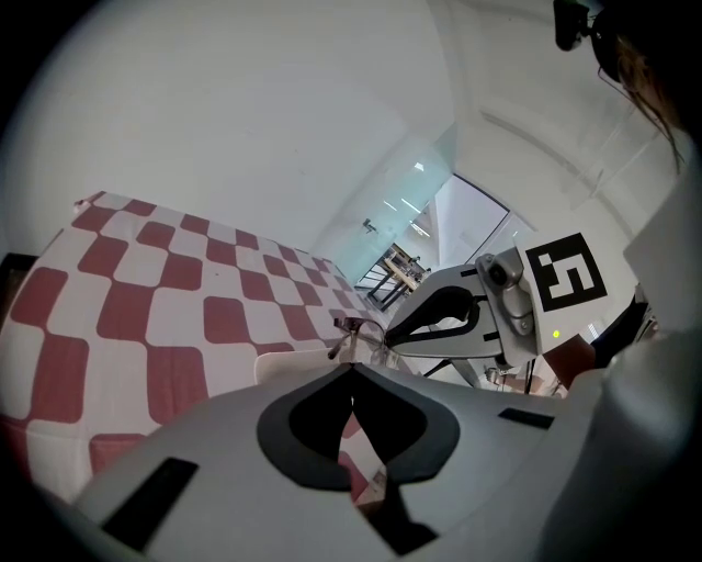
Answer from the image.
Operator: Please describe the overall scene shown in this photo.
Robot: The photo is a wide-angle view of a white-walled room, with a surface covered by a red and white checkered cloth on the left. Grey gripper fingers with black parts occupy the foreground, and a second similar gripper bearing a black and white marker is on the right. A glass panel and another area with a table are visible in the background.
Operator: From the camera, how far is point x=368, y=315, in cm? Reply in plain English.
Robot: Point x=368, y=315 is at a depth of 56.4 cm.
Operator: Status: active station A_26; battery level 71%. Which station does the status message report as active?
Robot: The status message reports A_26 as the active station.
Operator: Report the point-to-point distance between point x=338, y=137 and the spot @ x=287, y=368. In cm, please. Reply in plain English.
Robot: Going straight from point x=338, y=137 to the spot @ x=287, y=368 covers 118.7 cm.
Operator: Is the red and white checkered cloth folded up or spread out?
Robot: The red and white checkered cloth is spread out.
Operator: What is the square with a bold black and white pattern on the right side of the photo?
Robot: It appears to be a printed visual marker of the kind that cameras use for tracking.
